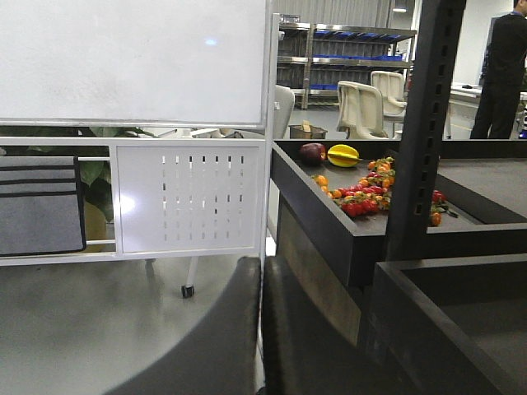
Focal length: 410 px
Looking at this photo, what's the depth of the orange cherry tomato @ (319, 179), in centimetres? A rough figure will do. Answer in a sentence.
It's about 109cm away.
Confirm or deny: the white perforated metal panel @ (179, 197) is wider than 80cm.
no
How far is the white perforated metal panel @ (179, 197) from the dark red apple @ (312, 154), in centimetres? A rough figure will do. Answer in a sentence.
They're about 44cm apart.
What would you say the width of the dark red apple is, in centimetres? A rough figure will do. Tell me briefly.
Roughly 9cm.
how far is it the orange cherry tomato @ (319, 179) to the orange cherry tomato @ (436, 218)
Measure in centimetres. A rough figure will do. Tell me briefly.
Around 30cm.
